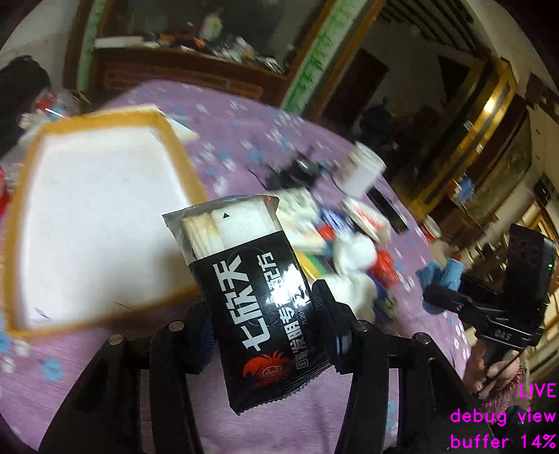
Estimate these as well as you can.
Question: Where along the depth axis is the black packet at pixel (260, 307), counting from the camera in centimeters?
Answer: 9.0

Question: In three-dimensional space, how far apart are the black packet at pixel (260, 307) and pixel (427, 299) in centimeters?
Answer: 15.9

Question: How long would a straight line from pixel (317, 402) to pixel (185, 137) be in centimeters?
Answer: 44.1

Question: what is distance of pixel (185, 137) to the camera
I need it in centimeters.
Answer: 35.4

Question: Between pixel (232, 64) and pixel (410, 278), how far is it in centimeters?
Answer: 121.2

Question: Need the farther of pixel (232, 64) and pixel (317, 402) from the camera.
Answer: pixel (232, 64)

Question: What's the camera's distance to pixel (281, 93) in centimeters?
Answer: 110.6

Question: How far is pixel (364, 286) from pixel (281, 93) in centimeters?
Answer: 124.2

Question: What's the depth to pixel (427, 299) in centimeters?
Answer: 14.7

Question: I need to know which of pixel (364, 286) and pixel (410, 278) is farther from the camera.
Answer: pixel (410, 278)

